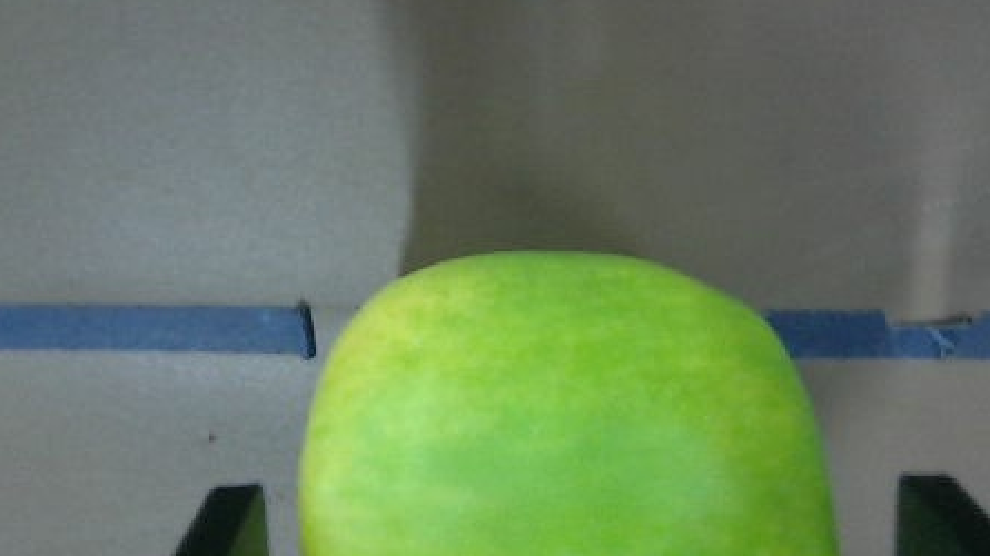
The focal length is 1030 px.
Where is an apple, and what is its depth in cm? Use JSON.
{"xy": [566, 463], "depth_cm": 12.7}
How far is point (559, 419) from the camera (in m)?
0.129
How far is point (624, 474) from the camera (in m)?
0.127
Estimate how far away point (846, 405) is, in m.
0.184
